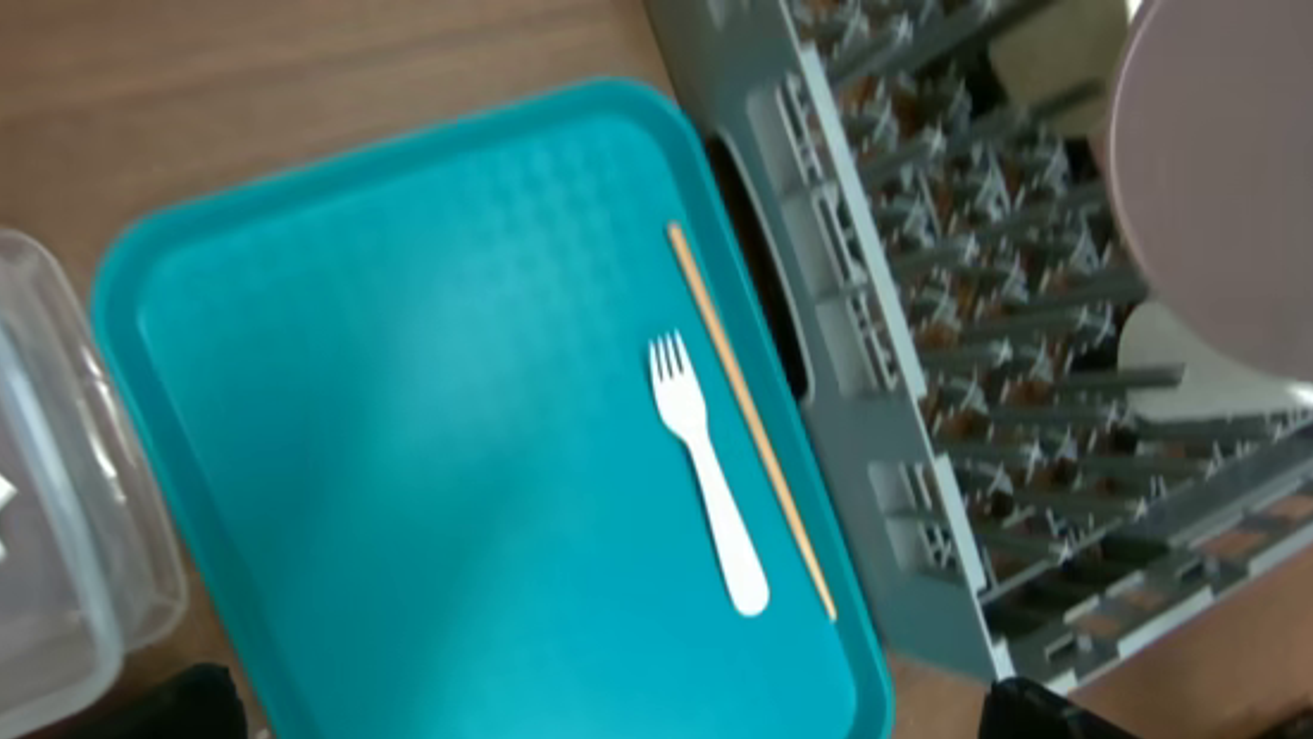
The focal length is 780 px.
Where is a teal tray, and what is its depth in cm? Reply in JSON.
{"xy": [380, 318], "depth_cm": 37.7}
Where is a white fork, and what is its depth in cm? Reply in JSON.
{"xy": [675, 384], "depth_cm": 41.2}
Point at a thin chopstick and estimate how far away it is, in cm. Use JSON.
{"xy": [675, 230], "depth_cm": 41.3}
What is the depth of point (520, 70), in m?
0.397
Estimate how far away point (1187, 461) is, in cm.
44.4
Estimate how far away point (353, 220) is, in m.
0.373
